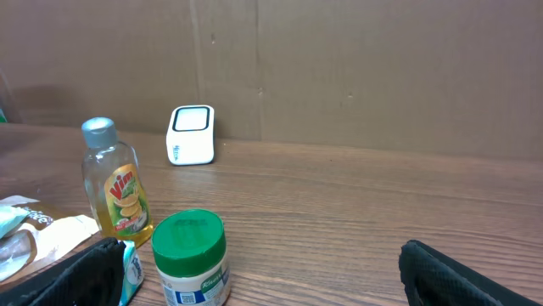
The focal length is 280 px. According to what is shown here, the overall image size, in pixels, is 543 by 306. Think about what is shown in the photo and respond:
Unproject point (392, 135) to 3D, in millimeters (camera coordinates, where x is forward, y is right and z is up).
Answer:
(582, 261, 34)

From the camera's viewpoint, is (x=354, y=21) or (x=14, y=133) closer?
(x=354, y=21)

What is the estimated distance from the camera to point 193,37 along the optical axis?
1.953ft

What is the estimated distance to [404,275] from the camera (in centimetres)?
9.3

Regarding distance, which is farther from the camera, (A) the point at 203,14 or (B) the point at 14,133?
(B) the point at 14,133

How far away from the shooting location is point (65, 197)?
45.4 cm

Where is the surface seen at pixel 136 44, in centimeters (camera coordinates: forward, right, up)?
(63.5, -30.9, 24.9)

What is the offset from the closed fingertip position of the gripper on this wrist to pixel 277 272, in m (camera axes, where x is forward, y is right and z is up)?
(0.217, 0.009, -0.102)

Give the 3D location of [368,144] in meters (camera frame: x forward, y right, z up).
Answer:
(0.602, 0.218, 0.017)

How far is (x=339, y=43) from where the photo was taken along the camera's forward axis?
0.53 m

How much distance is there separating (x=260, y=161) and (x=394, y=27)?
35.3 centimetres

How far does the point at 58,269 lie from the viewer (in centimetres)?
6.9

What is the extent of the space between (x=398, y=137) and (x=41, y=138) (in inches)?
34.01

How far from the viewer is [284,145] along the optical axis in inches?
24.76

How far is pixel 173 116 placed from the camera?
0.58 metres

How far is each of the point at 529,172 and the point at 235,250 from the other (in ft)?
1.80

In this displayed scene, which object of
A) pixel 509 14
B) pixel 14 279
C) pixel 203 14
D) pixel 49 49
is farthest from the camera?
pixel 49 49

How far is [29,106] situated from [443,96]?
1081 mm

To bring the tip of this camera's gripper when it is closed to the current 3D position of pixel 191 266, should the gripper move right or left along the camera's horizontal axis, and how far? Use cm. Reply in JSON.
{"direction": "left", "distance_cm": 6.5}

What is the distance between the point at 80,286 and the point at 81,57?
2.614 ft

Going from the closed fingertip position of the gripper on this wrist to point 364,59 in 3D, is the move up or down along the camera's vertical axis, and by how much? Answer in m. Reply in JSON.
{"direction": "up", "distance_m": 0.213}

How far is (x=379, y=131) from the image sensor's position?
0.58 metres

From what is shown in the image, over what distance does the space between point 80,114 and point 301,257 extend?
75.7cm

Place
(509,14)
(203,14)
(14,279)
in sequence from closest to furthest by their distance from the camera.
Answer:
1. (14,279)
2. (509,14)
3. (203,14)

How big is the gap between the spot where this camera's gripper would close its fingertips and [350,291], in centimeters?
23.9

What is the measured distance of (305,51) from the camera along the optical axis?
0.55 metres

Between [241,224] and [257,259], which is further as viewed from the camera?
[241,224]
